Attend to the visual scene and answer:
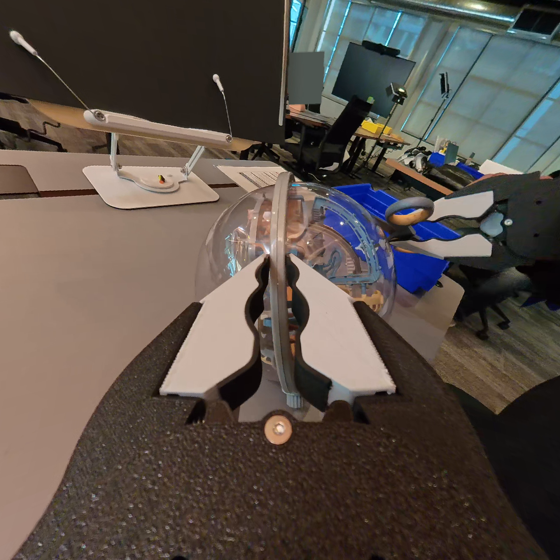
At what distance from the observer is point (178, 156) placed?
7.995 feet

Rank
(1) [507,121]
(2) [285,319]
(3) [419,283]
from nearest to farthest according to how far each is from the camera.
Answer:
(2) [285,319]
(3) [419,283]
(1) [507,121]

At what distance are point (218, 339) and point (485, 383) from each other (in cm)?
198.7

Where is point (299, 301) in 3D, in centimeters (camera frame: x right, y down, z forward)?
(0.8, 0.9, 10.2)

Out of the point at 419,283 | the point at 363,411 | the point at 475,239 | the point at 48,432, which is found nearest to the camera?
the point at 363,411

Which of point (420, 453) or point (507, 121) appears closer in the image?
point (420, 453)

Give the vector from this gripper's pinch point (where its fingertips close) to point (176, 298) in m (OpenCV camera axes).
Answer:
(-0.137, 0.039, 0.159)

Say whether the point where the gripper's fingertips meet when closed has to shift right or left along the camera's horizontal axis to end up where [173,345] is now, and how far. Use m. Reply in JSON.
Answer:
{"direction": "left", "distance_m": 0.035}

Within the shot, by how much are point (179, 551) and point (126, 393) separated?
3.8 cm

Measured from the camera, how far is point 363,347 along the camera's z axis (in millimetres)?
76

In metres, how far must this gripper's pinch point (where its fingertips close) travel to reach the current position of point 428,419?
0.113

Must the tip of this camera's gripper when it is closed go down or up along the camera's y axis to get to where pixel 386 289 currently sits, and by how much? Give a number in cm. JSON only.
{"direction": "down", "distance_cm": 2.2}

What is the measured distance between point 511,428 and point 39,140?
104.82 inches

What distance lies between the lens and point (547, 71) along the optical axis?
431.4cm

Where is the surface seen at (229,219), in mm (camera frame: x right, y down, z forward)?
(-38, -46, 179)

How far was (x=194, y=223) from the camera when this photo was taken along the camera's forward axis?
1.468 feet

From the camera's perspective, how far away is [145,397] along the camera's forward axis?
6.2 centimetres

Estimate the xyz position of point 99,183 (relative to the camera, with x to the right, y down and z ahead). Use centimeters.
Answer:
(-33.5, -18.0, 43.7)

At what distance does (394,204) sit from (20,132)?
8.185 ft

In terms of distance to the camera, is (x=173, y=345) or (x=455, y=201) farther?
(x=455, y=201)

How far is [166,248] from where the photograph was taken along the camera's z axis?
374mm

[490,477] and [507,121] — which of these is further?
[507,121]

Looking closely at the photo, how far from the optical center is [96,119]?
310mm

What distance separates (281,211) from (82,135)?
293.5cm

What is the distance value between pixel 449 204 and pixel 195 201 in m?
0.445

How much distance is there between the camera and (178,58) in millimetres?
352

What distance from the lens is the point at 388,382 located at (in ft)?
0.216
